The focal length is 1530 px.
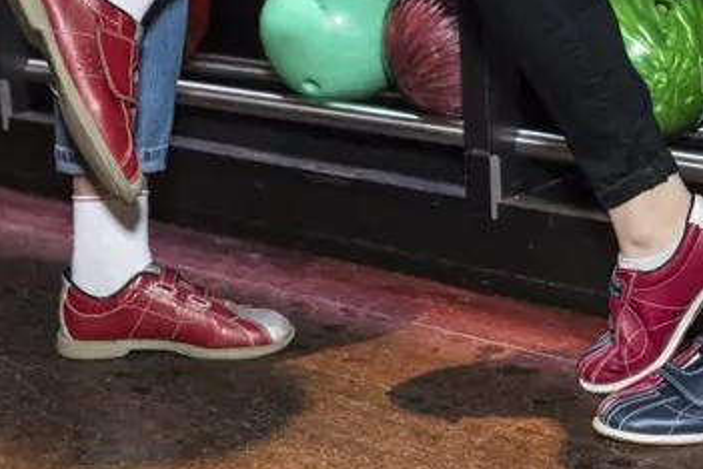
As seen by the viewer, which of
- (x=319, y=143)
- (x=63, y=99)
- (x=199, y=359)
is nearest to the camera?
(x=63, y=99)

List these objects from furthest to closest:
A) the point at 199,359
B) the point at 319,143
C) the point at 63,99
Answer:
the point at 319,143, the point at 199,359, the point at 63,99

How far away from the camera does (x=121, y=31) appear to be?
5.36 feet

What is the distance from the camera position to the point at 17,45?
273cm

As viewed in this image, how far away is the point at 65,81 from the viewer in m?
1.61

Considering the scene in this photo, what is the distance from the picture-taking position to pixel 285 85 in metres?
2.57

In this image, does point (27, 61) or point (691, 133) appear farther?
point (27, 61)

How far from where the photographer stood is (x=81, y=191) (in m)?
1.94

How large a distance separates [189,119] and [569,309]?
3.28ft

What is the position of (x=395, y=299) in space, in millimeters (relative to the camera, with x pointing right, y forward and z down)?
(62, 2163, 92)

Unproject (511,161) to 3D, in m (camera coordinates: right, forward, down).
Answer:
(0.22, 2.12, -0.10)

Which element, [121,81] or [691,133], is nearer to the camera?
[121,81]

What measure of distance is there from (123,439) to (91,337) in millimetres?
264

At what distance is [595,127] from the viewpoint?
1.65m

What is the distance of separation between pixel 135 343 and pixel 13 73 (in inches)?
35.8

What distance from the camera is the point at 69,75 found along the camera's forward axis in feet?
5.27

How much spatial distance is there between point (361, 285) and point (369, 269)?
77mm

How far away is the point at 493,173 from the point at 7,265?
31.2 inches

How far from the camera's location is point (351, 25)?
2207 millimetres

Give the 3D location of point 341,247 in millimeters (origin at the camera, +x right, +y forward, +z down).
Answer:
(-15, 2344, 20)

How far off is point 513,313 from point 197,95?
662mm

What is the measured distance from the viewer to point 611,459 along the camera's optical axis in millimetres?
1613

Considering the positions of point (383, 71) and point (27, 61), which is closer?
point (383, 71)
